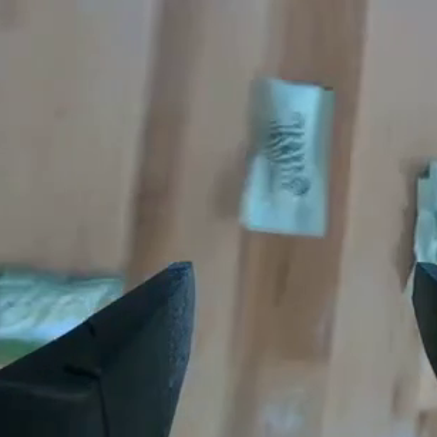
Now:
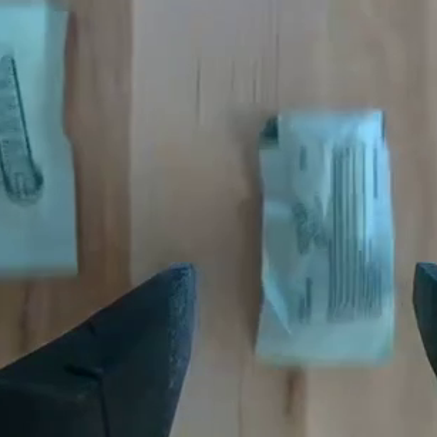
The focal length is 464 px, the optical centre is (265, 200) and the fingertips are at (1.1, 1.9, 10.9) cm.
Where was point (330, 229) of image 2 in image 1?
out of view
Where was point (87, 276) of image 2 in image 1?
[328, 239]
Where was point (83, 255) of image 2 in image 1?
[323, 228]
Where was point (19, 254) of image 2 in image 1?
[293, 222]
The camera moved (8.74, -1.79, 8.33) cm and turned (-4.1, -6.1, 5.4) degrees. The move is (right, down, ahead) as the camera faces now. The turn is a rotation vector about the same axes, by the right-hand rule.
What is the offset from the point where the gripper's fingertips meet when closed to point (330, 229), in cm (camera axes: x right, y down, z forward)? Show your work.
Match in image 1: out of view, so can't triangulate
Depth by eye: about 11.1 cm
Right of the camera = (x - centre x) * depth / focal length = (330 - 265) * 11.1 / 464 = 1.6 cm
Down from the camera = (y - centre y) * depth / focal length = (229 - 200) * 11.1 / 464 = 0.7 cm
From the fingertips = (right, down, depth) - fingertips = (1.6, 0.7, 11.1) - (1.1, 1.9, 10.9) = (0.5, -1.2, 0.2) cm
If I closed now, would that point be between the fingertips? maybe
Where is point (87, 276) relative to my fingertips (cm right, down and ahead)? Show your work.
Match in image 1: (328, 239)
Lens distortion: small
Corrected for the turn = (328, 239) rotated by (4.1, 6.1, -5.4) degrees = (381, 198)
Parallax in x = 381 - 87 = 294 px
Pixels from centre = 381 - 265 = 116 px
Depth = (focal length * move right - pixels from centre * move ahead) / parallax = (464 * 8.74 - 116 * 8.33) / 294 = (4055.36 - 966.28) / 294 = 3089.08 / 294 = 10.5 cm
Right of the camera = (x - centre x) * depth / focal length = (87 - 265) * 10.5 / 464 = -4.0 cm
Down from the camera = (y - centre y) * depth / focal length = (276 - 200) * 10.5 / 464 = 1.7 cm
From the fingertips = (right, down, depth) - fingertips = (-4.0, 1.7, 10.5) - (1.1, 1.9, 10.9) = (-5.1, -0.2, -0.4) cm
If I closed now, would that point be between the fingertips? no
